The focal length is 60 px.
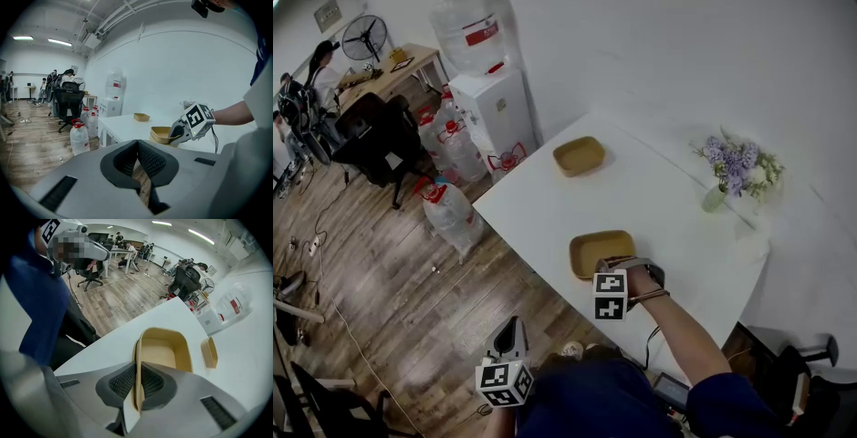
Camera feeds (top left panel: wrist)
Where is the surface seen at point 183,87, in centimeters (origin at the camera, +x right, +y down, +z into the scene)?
(54.3, -24.8, 61.9)

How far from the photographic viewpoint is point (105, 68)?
1.64m

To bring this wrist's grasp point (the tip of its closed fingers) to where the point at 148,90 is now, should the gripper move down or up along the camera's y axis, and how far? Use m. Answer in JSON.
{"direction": "up", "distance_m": 0.305}

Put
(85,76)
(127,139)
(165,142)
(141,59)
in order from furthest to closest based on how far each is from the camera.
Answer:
(85,76) → (141,59) → (127,139) → (165,142)

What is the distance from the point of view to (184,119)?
0.662 feet

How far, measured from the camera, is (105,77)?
158.8cm

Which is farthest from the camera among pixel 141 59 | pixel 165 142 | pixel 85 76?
pixel 85 76

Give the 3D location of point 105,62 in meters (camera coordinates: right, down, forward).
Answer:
(-0.974, -1.464, 1.658)

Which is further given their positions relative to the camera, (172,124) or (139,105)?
(139,105)

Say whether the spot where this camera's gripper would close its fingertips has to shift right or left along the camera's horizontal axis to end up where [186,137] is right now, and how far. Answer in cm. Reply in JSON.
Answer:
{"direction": "right", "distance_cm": 18.0}

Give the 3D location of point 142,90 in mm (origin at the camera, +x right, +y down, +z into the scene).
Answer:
(86, -279, 937)

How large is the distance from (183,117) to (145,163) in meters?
0.21

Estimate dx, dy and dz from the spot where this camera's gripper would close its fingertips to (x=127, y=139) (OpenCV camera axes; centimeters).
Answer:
(-5.5, 10.2, 19.8)

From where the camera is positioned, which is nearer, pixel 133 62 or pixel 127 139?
pixel 127 139

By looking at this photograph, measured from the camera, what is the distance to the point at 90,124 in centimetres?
110.9

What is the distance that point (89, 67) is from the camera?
281.2cm

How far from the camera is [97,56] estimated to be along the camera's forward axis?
7.219 ft

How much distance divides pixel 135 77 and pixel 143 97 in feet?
1.26

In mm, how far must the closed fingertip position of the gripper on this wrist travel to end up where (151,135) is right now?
206

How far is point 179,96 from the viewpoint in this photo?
0.65 metres

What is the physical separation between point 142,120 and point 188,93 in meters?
0.59

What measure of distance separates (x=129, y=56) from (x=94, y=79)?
181.2 centimetres

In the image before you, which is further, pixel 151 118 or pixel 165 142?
pixel 151 118

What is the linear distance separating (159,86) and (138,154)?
836 millimetres

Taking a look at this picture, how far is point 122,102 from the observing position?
3.866 ft

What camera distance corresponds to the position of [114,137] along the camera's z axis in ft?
1.12

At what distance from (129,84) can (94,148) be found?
4.272 ft
